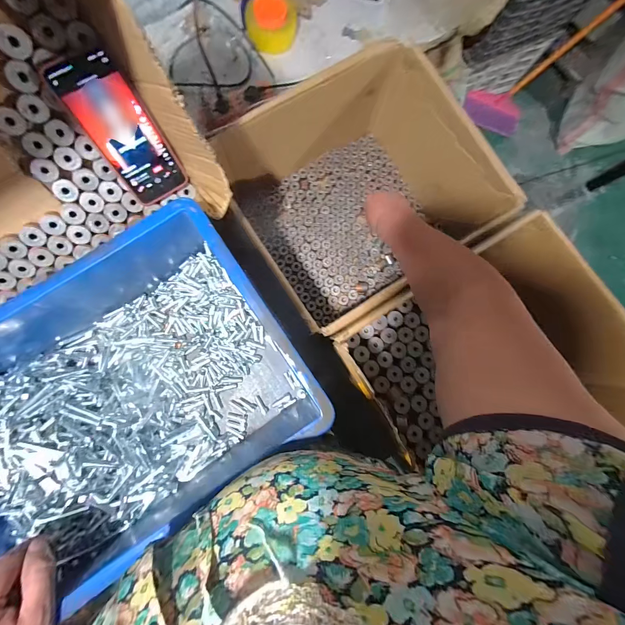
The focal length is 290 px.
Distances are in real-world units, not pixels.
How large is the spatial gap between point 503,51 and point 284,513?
5.737 feet

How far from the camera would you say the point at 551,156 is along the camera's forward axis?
4.948 ft

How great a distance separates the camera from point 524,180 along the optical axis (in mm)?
1567

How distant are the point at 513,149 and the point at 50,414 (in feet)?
6.660

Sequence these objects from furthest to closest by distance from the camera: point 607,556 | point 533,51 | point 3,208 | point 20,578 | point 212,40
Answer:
point 533,51 > point 212,40 > point 3,208 > point 20,578 > point 607,556

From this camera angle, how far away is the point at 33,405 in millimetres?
363

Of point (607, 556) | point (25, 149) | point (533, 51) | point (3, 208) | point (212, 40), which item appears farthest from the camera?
point (533, 51)

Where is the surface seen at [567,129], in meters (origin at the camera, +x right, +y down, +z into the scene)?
(1.272, -0.916, 1.468)

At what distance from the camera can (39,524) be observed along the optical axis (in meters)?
0.333

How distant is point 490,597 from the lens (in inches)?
5.19

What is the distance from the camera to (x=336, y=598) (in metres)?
0.158

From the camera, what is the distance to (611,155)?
133.3 centimetres

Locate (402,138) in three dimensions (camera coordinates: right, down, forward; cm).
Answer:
(23.4, -45.5, 75.7)

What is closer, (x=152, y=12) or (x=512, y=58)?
(x=152, y=12)

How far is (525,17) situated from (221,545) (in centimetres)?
174.1

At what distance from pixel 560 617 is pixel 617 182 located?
2141mm

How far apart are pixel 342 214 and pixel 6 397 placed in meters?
0.652

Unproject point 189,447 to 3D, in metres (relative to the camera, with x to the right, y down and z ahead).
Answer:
(-0.174, 0.189, 0.412)

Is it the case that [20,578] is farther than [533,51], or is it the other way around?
[533,51]

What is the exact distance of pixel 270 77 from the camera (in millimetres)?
722

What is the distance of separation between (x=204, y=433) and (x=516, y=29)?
5.603ft

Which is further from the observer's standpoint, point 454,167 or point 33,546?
point 454,167

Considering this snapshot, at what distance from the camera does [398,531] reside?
0.557 feet
